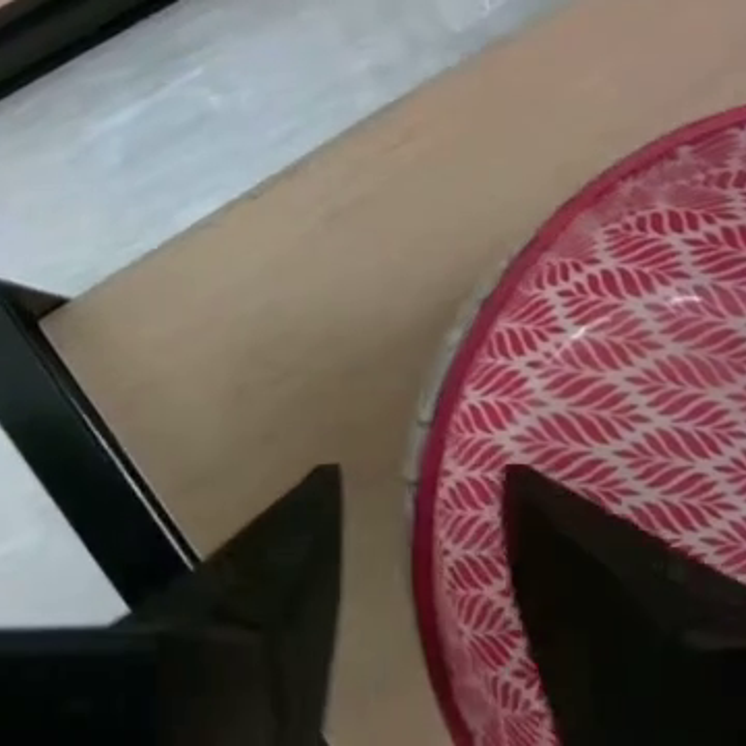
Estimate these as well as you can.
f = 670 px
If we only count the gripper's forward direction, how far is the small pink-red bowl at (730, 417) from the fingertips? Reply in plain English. Estimated 21 mm.
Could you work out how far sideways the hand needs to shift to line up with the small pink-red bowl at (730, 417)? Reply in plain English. 60 mm right.
